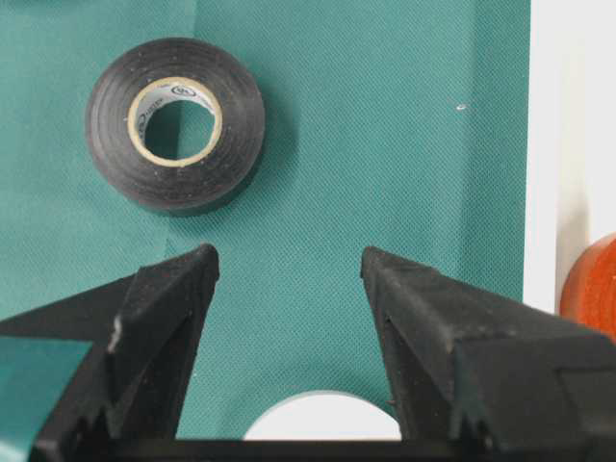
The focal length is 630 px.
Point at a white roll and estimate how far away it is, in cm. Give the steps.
Location: (322, 419)
Opposite edges: (260, 415), (390, 415)
Apparent size = 390 − 260 = 130 px
Physical size ≈ 4.8 cm
Distance = focal length × physical size ÷ apparent size = 630 × 4.8 ÷ 130 = 23.3 cm
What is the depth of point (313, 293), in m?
0.25
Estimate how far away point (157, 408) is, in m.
0.12
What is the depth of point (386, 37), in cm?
27.2
